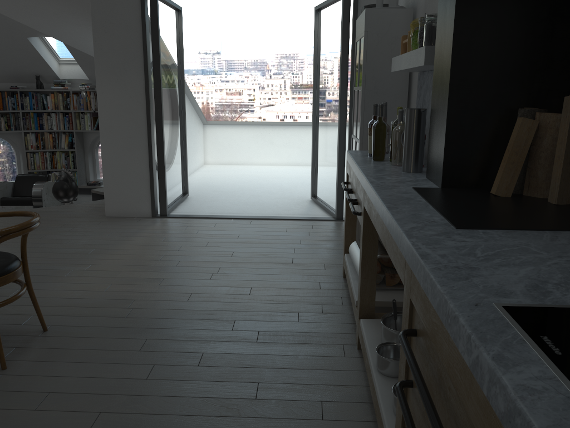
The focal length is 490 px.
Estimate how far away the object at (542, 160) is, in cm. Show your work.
Endpoints: (548, 112), (535, 197)
Physical span ≈ 35.1 cm
Apparent span = √((548 − 535)² + (197 − 112)²) = 86 px
Distance from the camera = focal length × physical span / apparent span = 490 × 35.1 / 86 = 200.0 cm
